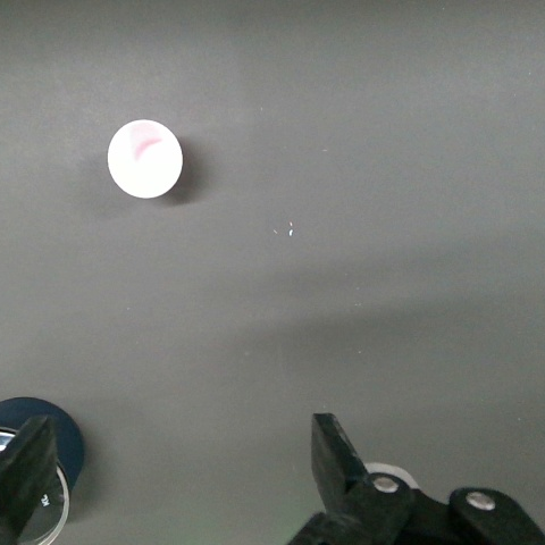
**How far is the pink cup at (147, 159) beyond where the jaws currently end, along the gripper axis? Tell me briefly.**
0.338 m from the fingertips.

**For the pink cup at (147, 159), what's the left/right correction for the gripper? Tell me briefly.**
That's 0.063 m left.

**Up or down, and how much, to bring the fingers in line with the pink cup at (147, 159) in the wrist camera picture? Tell me briefly.**
Approximately 0.164 m up.

